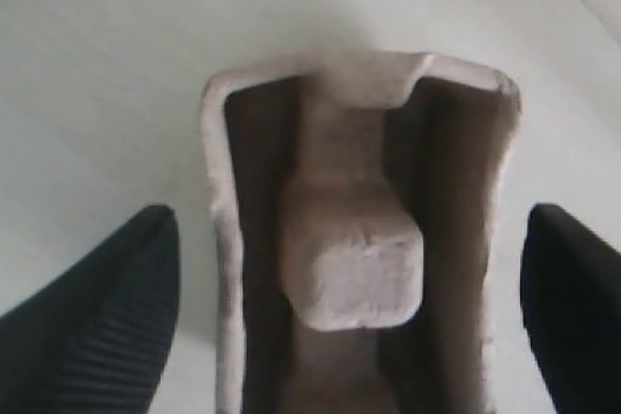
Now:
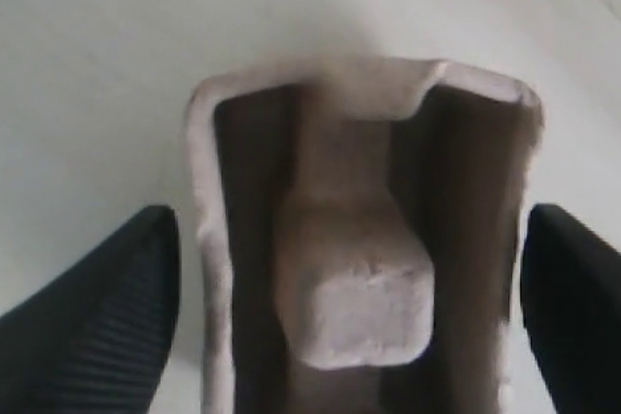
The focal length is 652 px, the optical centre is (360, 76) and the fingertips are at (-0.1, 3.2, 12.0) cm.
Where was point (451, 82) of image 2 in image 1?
[437, 74]
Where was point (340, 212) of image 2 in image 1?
[339, 191]
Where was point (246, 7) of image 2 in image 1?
[249, 10]
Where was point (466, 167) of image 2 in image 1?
[452, 152]
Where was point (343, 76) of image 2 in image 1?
[340, 69]
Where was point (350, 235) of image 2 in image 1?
[348, 211]
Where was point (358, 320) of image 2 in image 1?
[356, 286]
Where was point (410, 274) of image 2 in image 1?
[401, 244]
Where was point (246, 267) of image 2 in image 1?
[253, 248]
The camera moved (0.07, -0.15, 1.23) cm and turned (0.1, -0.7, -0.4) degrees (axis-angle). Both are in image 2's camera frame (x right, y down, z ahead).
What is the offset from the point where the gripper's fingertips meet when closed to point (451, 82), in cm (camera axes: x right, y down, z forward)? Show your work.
Same point in image 1: (437, 74)
Lens distortion: small
Corrected for the turn = (437, 74) rotated by (-0.1, 0.7, 0.4) degrees = (445, 76)
Disparity in x = 445 - 451 = -6 px, too small to triangulate
Depth ≈ 11.5 cm
Right of the camera = (x - centre x) × depth / focal length = (451 - 360) × 11.5 / 652 = 1.6 cm
Down from the camera = (y - centre y) × depth / focal length = (82 - 76) × 11.5 / 652 = 0.1 cm
From the fingertips = (right, down, depth) - fingertips = (1.6, 0.1, 11.5) - (-0.1, 3.2, 12.0) = (1.7, -3.1, -0.5) cm
Between the fingers? no
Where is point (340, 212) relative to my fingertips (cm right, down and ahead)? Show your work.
Same point in image 1: (339, 191)
Lens distortion: small
Corrected for the turn = (339, 191) rotated by (-0.1, 0.7, 0.4) degrees = (346, 192)
Disparity in y = 192 - 212 = -20 px
Pixels from centre = 192 - 76 = 116 px
Depth = (focal length × move down - pixels from centre × move ahead) / disparity = (652 × (-0.15) - 116 × 1.23) / (-20) = (-97.8 - 142.68) / (-20) = -240.48 / (-20) = 12.0 cm
Right of the camera = (x - centre x) × depth / focal length = (340 - 360) × 12.0 / 652 = -0.4 cm
Down from the camera = (y - centre y) × depth / focal length = (212 - 76) × 12.0 / 652 = 2.5 cm
From the fingertips = (right, down, depth) - fingertips = (-0.4, 2.5, 12.0) - (-0.1, 3.2, 12.0) = (-0.3, -0.7, 0.0) cm
Between the fingers? yes
